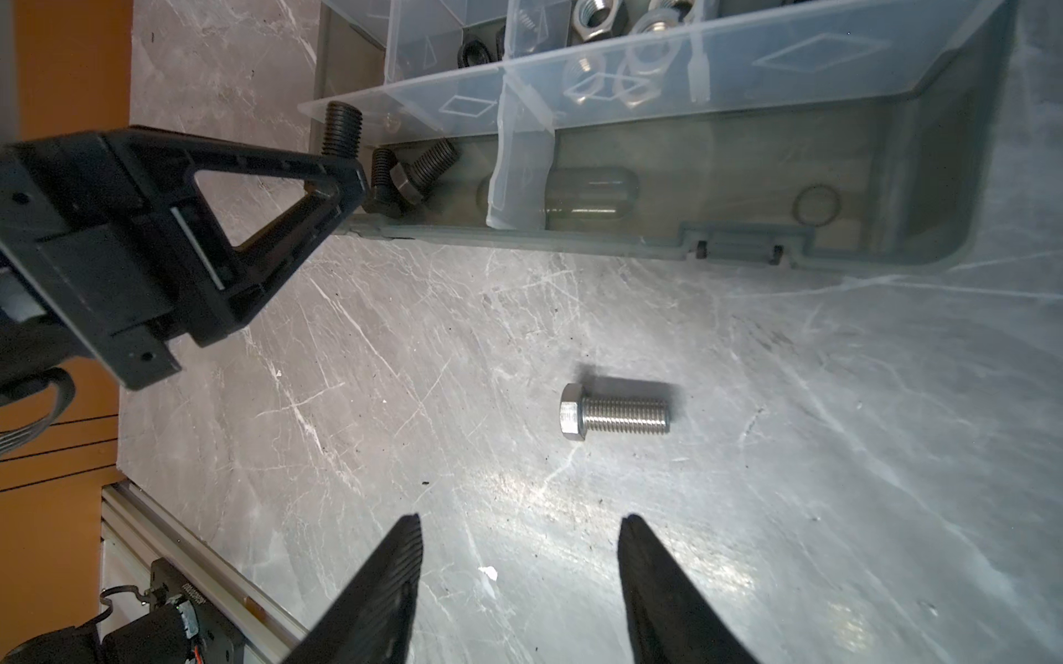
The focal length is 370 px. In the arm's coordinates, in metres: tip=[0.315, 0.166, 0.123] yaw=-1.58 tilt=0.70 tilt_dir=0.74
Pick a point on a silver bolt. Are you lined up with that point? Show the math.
Silver bolt: at (615, 413)
Where the gripper would land, going straight down: (622, 432)
Error right in the image ≈ 0.001 m
Error up in the image ≈ 0.012 m
Image right, in the arm's axes = (cos(yaw), sin(yaw)) = (cos(-1.58), sin(-1.58)) = (-0.009, -1.000)
Image up, in the arm's axes = (-sin(yaw), cos(yaw)) = (1.000, -0.009)
Move = error right × image right + error up × image up = 0.001 × (-0.009, -1.000) + 0.012 × (1.000, -0.009) = (0.012, -0.001) m
New position = tip + move = (0.315, 0.166) + (0.012, -0.001) = (0.327, 0.165) m
Length of the move = √(0.012² + (-0.001)²) = 0.012 m
Lined up (within 0.02 m)? 0.012 < 0.02, so yes
